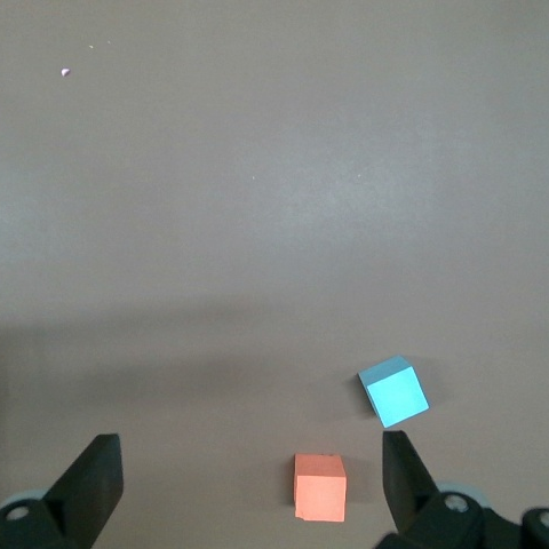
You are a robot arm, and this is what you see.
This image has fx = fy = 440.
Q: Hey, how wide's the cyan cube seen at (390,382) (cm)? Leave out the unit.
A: 6.3
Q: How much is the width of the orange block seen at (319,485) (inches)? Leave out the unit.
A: 2.5
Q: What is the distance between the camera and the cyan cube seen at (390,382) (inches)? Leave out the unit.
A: 21.3
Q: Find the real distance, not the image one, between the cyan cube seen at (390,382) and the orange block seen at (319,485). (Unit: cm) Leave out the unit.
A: 15.9
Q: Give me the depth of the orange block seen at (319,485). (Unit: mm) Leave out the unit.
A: 554
